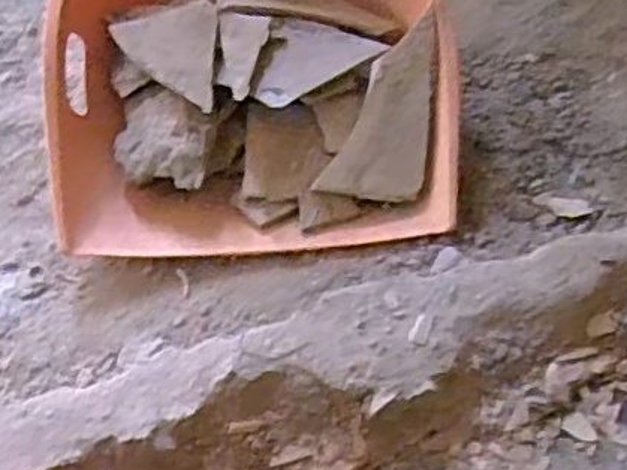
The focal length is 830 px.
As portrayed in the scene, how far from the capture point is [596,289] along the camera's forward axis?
2.189 feet

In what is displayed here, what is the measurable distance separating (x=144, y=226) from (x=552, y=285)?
364 mm

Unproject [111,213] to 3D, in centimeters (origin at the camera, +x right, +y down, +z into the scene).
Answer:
(-18.5, -2.0, 76.8)

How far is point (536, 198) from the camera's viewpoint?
79.0 cm

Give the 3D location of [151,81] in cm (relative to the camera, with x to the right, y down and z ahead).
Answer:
(-16.1, -15.3, 83.2)

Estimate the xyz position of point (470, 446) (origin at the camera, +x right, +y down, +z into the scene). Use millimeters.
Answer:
(116, 157, 618)

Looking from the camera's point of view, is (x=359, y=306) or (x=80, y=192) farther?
(x=80, y=192)

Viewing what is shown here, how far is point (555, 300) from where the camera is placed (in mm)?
661

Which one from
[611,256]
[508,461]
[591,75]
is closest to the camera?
[508,461]

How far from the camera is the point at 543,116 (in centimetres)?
86.5

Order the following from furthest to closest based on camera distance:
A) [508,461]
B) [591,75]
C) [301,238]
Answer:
[591,75] > [301,238] > [508,461]

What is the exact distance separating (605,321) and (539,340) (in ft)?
0.188

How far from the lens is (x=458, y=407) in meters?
0.629

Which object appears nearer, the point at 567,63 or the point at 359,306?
the point at 359,306

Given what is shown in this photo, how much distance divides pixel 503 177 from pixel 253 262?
0.852ft

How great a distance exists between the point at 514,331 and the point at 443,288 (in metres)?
0.064

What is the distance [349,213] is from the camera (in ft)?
2.539

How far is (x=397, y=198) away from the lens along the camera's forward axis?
2.543 ft

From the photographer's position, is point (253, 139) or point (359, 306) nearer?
point (359, 306)

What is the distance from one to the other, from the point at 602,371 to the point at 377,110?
320 millimetres

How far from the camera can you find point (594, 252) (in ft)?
2.243

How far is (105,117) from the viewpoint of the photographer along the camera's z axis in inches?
32.36

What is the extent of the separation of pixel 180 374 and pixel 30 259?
23.2cm
